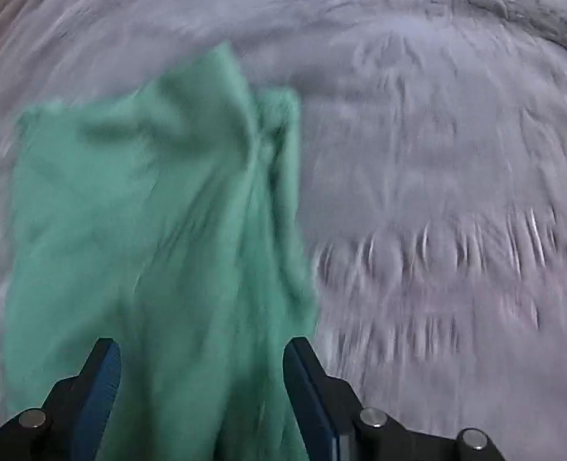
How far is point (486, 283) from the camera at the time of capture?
149mm

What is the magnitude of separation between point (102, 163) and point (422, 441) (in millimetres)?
241

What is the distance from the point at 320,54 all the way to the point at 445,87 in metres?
0.074

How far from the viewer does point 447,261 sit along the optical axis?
15.9 cm

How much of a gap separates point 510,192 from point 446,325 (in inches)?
2.72

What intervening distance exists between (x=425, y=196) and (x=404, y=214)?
14 millimetres

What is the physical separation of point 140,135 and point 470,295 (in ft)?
0.699

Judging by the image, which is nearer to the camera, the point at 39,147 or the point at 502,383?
the point at 502,383

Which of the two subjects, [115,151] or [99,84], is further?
[99,84]

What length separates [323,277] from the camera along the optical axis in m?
0.182

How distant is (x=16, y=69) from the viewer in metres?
0.366

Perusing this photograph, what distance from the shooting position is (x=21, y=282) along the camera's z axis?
0.763 feet

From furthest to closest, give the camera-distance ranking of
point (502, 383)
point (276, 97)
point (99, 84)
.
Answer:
point (99, 84) > point (276, 97) > point (502, 383)

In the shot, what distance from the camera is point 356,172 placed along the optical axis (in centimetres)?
18.4

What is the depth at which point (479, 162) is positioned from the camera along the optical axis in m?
0.159

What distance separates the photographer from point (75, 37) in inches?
12.32

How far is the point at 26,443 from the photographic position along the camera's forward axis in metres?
0.056

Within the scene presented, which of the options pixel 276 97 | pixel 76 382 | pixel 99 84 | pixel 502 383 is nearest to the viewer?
pixel 76 382

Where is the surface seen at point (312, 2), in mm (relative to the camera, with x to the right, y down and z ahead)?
(26, -143, 200)

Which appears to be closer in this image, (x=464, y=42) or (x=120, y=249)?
(x=464, y=42)

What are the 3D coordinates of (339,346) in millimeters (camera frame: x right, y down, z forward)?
(28, 54, 168)

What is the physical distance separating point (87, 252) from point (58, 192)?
6.0 cm

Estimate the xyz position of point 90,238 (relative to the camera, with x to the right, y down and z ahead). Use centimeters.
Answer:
(-12.6, 0.5, 21.6)
